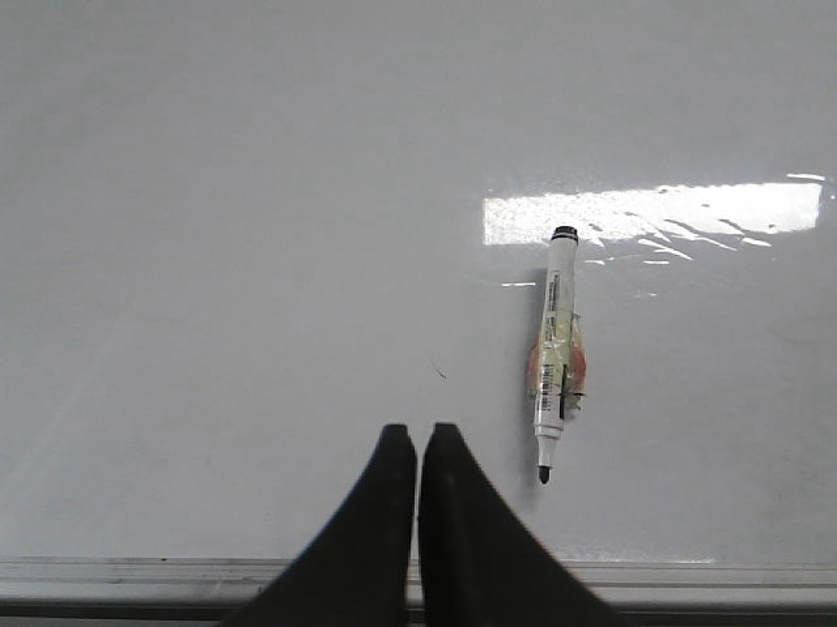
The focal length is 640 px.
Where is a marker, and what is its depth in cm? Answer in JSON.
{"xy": [556, 320], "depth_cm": 33.6}
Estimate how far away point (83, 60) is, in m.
0.450
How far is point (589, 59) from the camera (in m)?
0.450
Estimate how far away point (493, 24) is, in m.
0.465
